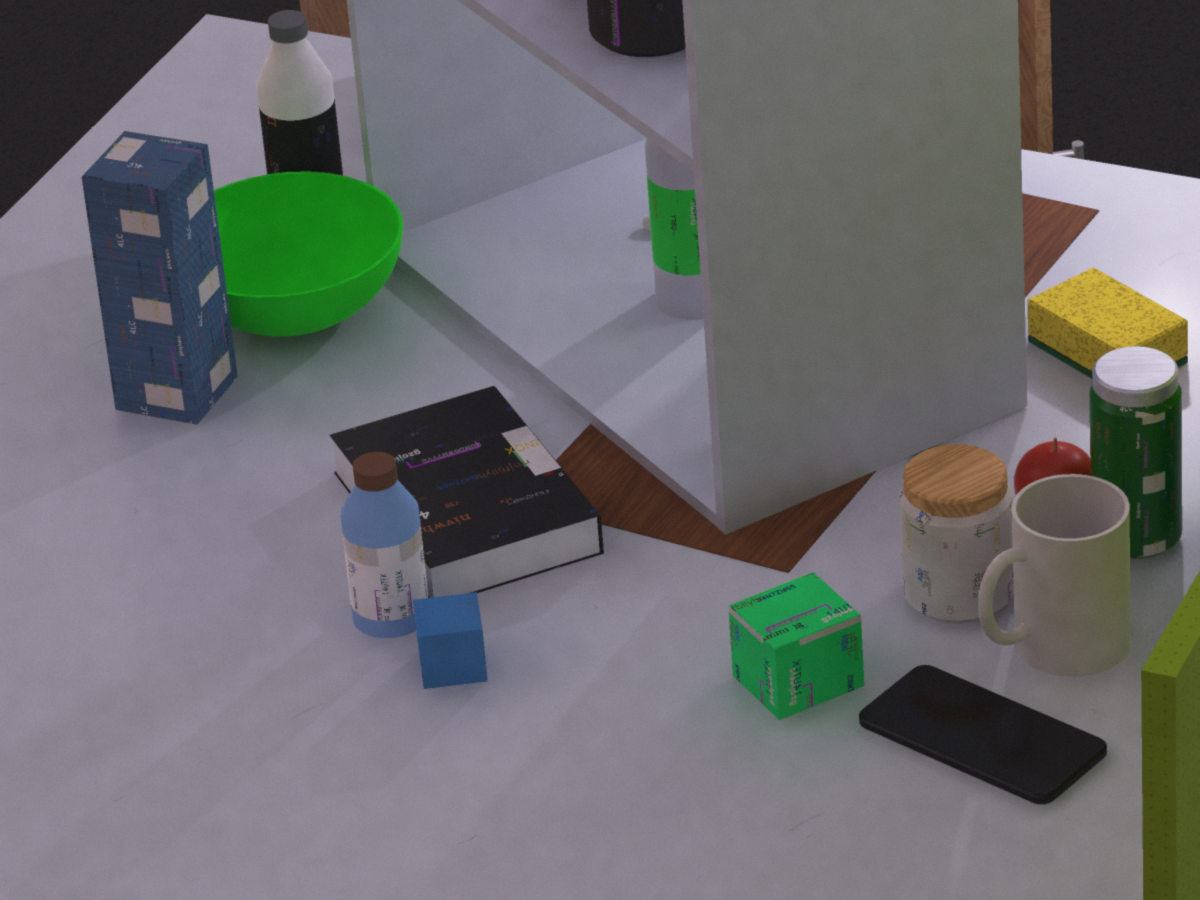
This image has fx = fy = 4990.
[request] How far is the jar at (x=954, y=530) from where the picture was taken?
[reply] 3.42 meters
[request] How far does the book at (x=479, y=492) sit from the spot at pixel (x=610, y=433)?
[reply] 0.14 meters
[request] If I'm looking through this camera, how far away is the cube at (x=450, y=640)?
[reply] 3.43 meters
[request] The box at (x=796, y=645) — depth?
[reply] 3.36 meters
